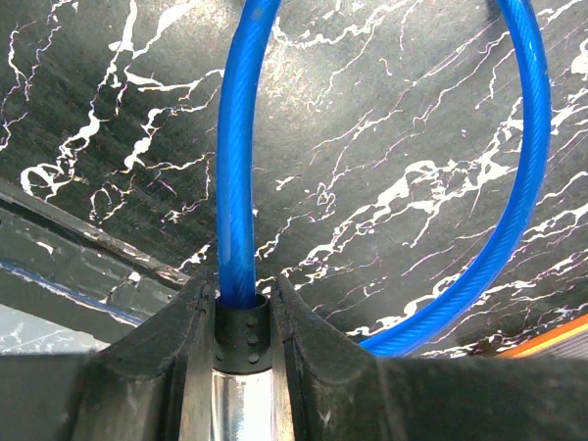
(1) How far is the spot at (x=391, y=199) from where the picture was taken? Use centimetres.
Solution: 33.1
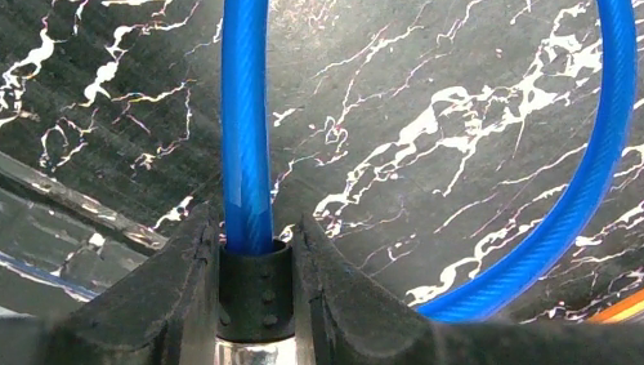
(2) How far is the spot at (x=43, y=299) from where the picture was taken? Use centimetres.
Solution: 41.5
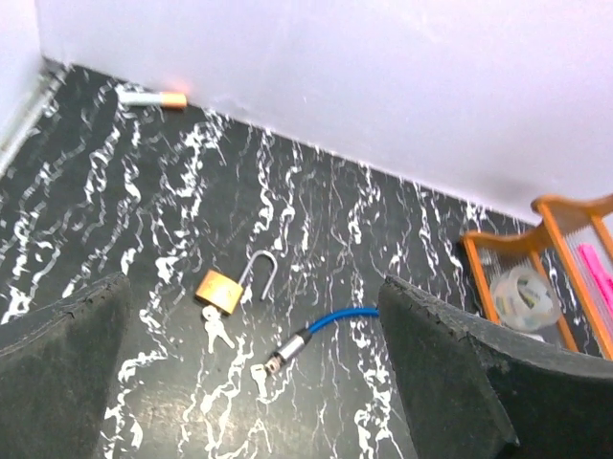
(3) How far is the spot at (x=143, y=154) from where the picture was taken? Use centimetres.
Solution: 65.9
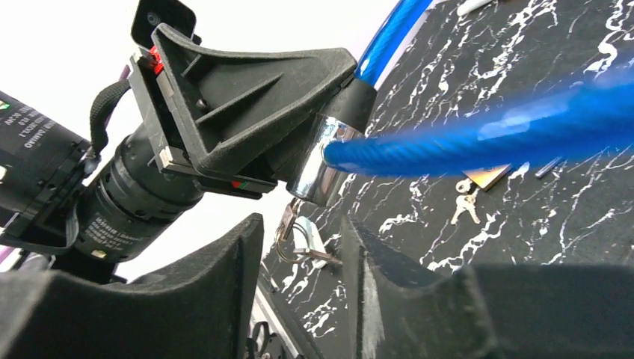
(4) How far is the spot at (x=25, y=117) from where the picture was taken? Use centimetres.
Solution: 17.7
